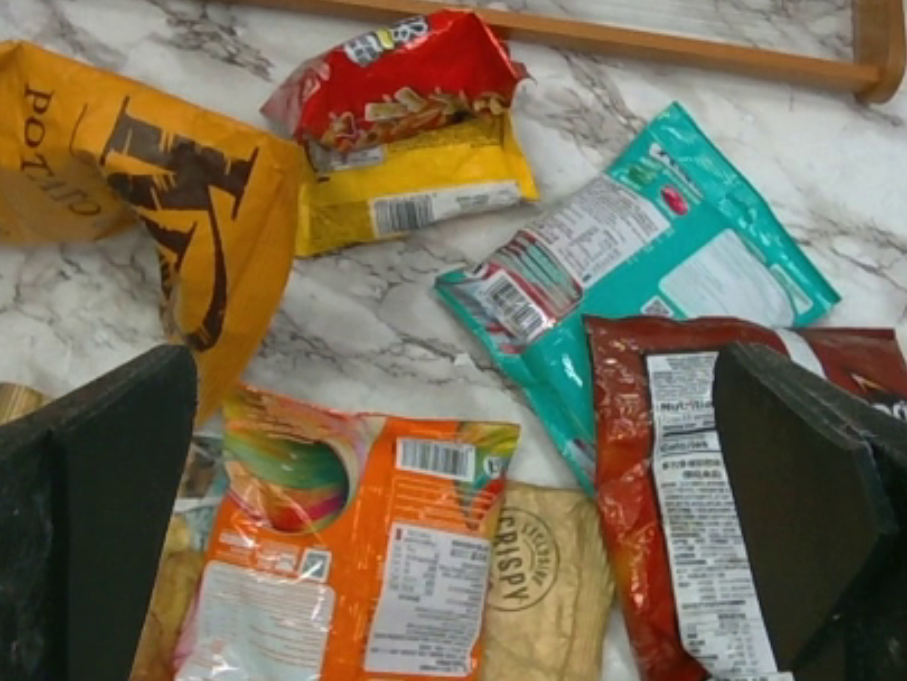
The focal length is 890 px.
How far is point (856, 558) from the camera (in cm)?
9.4
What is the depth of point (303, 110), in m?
0.38
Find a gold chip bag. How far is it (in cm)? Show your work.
Pixel: (384, 191)
Endpoints: (398, 143), (418, 228)
Size in the image = sqrt((418 - 398)**2 + (228 - 143)**2) = 87 px
Real size ~ 4.3 cm
Distance from the camera = focal length * real size / size in the image = 890 * 4.3 / 87 = 44.0 cm
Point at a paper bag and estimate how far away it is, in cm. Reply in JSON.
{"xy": [1, 144], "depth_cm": 33.1}
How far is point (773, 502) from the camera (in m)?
0.12
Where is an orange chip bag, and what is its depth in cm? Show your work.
Pixel: (328, 650)
Endpoints: (200, 586), (479, 626)
Size in the image = sqrt((479 - 200)**2 + (626 - 586)**2) = 282 px
Real size ~ 11.9 cm
Distance from the camera = focal length * real size / size in the image = 890 * 11.9 / 282 = 37.6 cm
